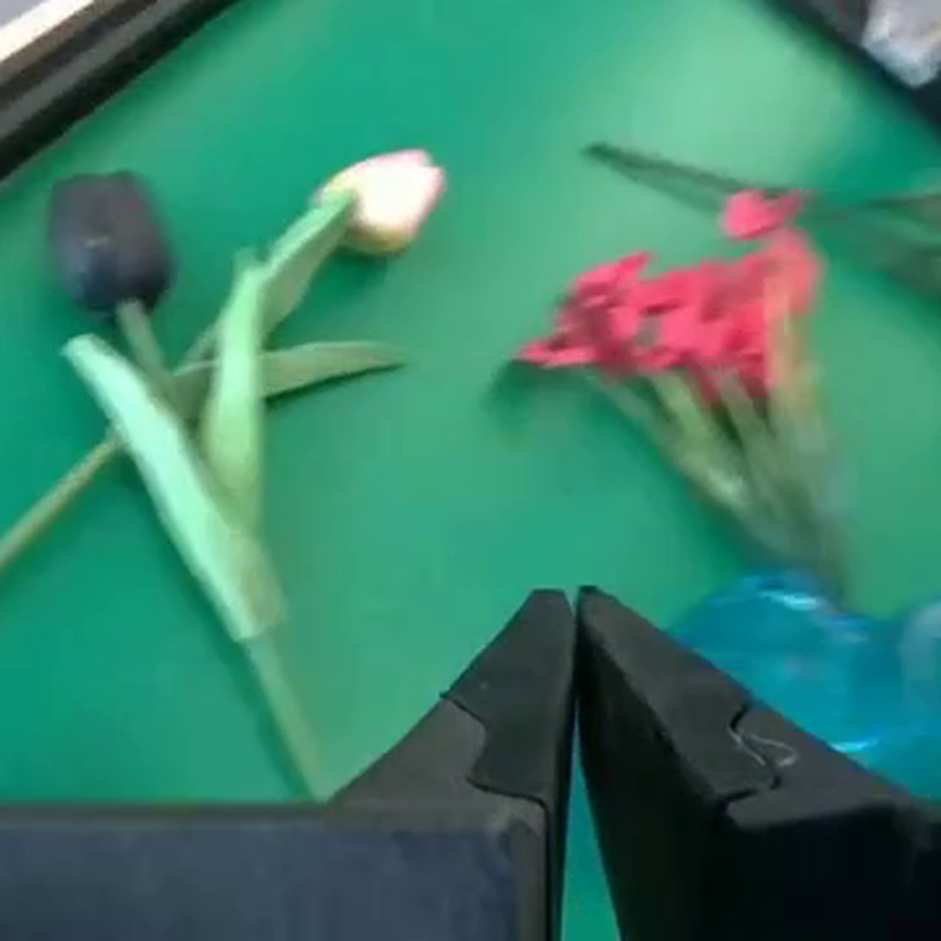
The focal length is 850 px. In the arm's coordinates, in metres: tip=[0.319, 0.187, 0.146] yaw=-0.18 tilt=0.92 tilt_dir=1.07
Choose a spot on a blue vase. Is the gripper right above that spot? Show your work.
Blue vase: at (832, 667)
Spot straight below the gripper: (323, 798)
Error right in the picture ~ 0.092 m
Error up in the picture ~ 0.020 m
Picture right, in the arm's axes = (cos(yaw), sin(yaw)) = (cos(-0.18), sin(-0.18)) = (0.984, -0.179)
Picture up, in the arm's axes = (-sin(yaw), cos(yaw)) = (0.179, 0.984)
Move = error right * picture right + error up * picture up = 0.092 * (0.984, -0.179) + 0.020 * (0.179, 0.984) = (0.094, 0.003) m
Goal = tip + move = (0.319, 0.187) + (0.094, 0.003) = (0.413, 0.190) m
Distance to move = sqrt(0.094**2 + 0.003**2) = 0.094 m
Lined up (within 0.02 m)? 0.094 >= 0.02, so no
